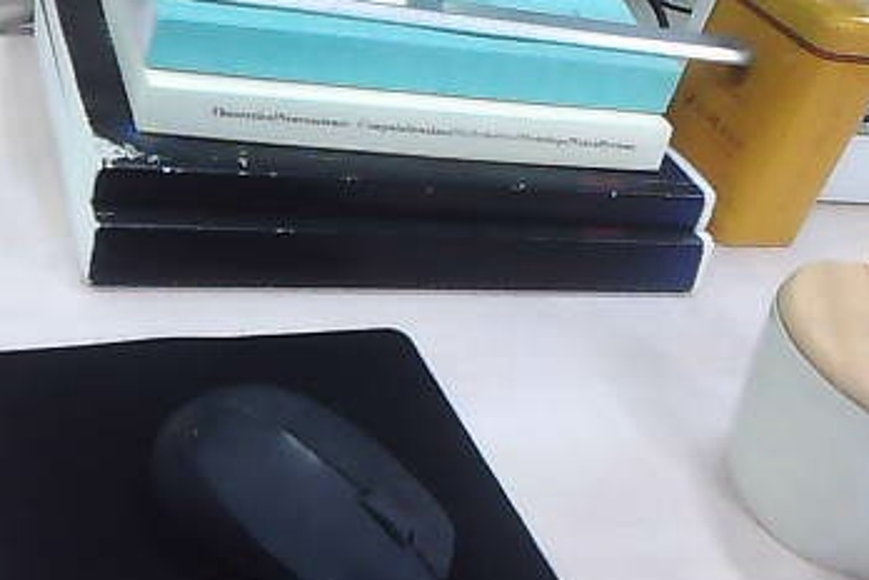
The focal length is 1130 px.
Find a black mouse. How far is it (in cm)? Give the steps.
Pixel: (300, 503)
Edge pixels: (252, 575), (359, 431)
Size in the image = sqrt((359 - 252)^2 + (575 - 431)^2) = 179 px
True size: about 5.4 cm
Depth = focal length * true size / size in the image = 1130 * 5.4 / 179 = 34.1 cm
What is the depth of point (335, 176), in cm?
46.7
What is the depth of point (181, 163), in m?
0.439
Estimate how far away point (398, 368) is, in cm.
44.3
